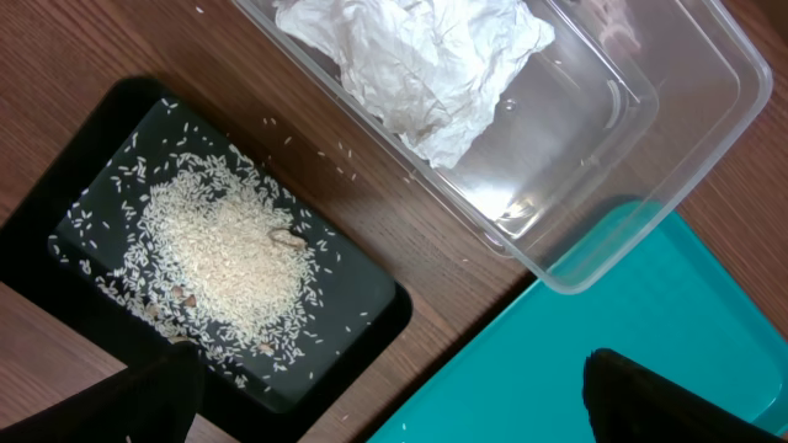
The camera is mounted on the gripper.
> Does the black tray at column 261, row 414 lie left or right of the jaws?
Left
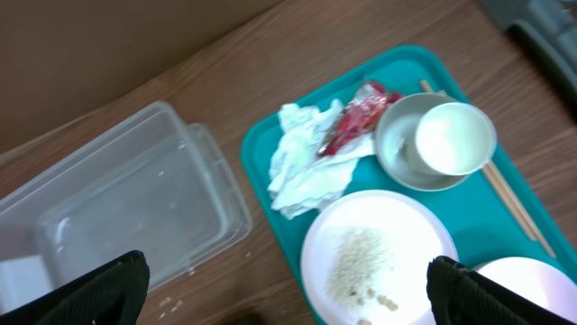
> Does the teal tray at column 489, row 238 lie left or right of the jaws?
Right
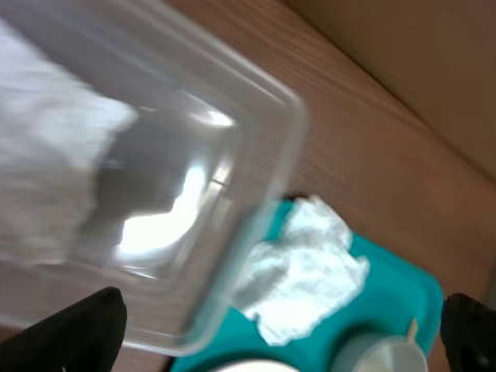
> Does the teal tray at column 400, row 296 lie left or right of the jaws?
Right
